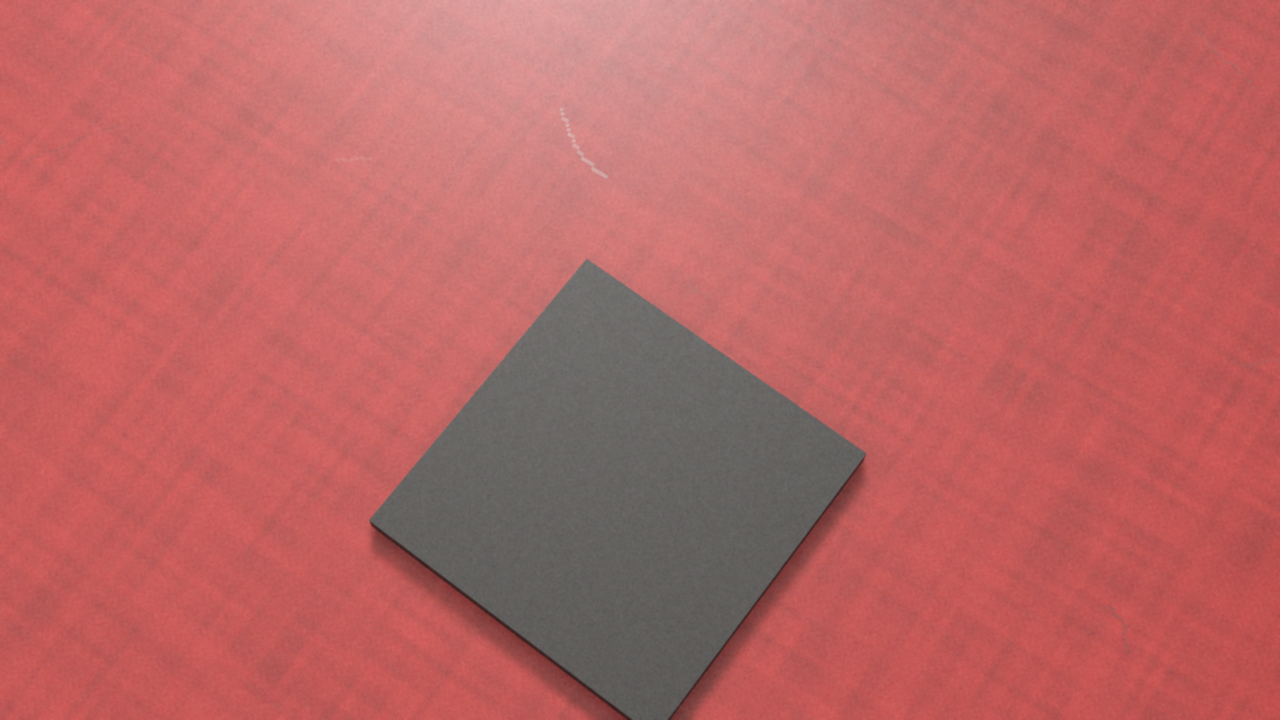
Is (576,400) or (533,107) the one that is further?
(533,107)

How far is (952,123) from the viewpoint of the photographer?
333 mm

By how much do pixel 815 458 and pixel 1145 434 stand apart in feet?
0.180

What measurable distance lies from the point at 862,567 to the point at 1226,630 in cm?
5.8

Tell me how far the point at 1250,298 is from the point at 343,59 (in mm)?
162

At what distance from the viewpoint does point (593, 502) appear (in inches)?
11.99

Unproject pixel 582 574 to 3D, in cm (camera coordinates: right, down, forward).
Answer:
(-0.9, 3.4, 30.0)

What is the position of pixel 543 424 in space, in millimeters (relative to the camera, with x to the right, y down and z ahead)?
(-16, 10, 309)

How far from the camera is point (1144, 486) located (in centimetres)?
31.0

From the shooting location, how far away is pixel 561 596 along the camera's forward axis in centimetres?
29.9

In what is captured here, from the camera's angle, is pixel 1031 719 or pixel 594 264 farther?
pixel 594 264

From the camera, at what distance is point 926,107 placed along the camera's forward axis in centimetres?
33.4

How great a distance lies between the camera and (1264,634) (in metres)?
0.301

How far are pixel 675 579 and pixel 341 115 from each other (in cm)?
10.2

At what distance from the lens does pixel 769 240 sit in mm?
325

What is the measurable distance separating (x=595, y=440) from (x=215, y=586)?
0.212ft

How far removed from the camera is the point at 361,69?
337 millimetres

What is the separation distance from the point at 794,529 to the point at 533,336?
5.3 cm

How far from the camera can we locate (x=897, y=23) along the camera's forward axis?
0.340 metres

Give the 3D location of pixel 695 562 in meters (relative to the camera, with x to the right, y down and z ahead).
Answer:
(0.009, 0.032, 0.301)
